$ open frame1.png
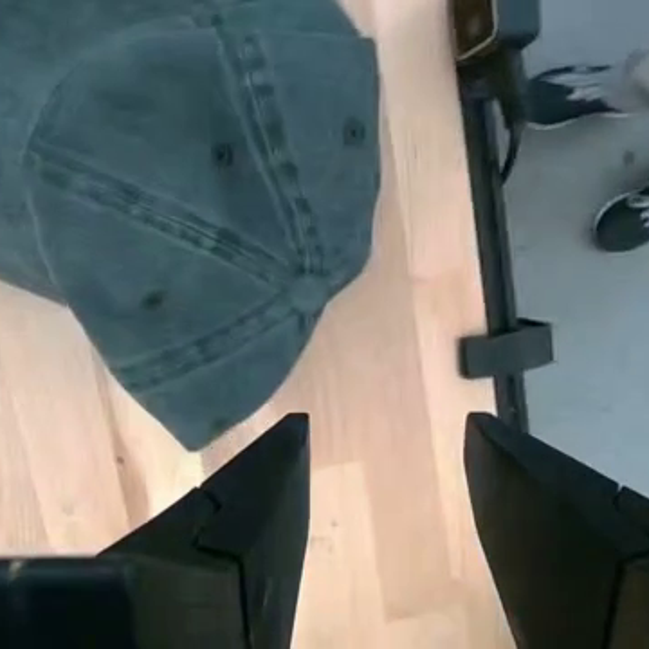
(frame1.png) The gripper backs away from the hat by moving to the right.
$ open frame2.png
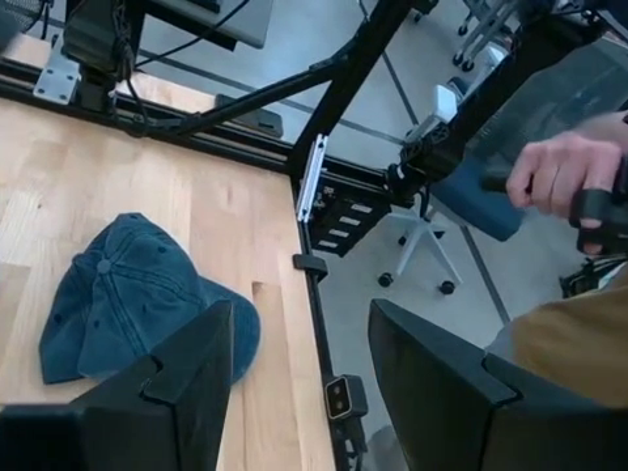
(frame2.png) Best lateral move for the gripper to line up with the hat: left.
